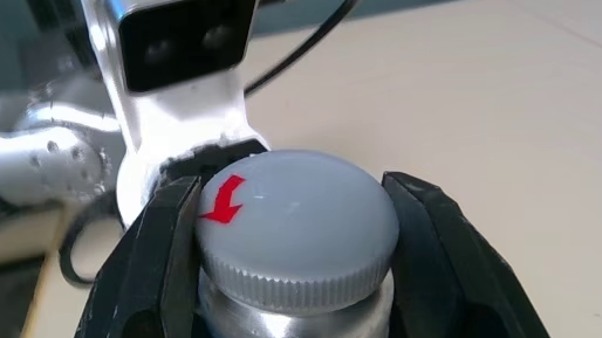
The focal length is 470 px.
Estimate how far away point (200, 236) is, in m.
0.106
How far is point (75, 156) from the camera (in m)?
0.220
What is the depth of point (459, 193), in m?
0.340
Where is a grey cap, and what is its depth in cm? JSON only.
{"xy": [298, 227], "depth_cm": 10.7}
